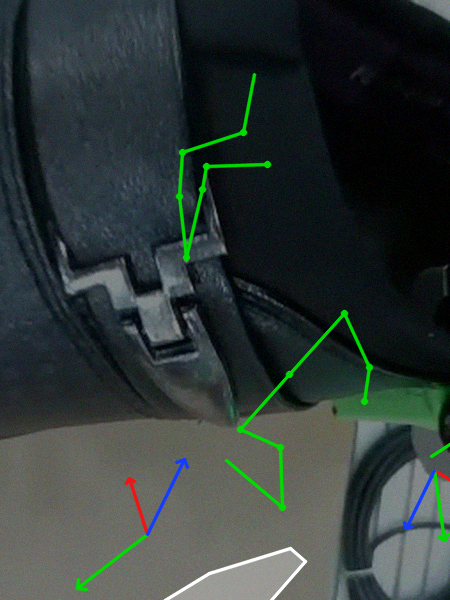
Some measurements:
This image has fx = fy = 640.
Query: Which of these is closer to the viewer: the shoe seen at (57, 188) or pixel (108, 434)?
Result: The shoe seen at (57, 188)
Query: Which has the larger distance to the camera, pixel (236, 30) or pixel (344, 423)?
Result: Pixel (344, 423)
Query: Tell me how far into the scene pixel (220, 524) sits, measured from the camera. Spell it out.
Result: Twenty-nine centimetres
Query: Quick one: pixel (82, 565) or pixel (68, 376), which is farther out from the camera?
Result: Pixel (82, 565)
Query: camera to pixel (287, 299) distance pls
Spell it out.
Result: Nine centimetres
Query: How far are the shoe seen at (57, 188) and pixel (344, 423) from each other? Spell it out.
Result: Twenty-six centimetres
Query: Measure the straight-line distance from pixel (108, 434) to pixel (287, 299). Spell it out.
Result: Twenty centimetres
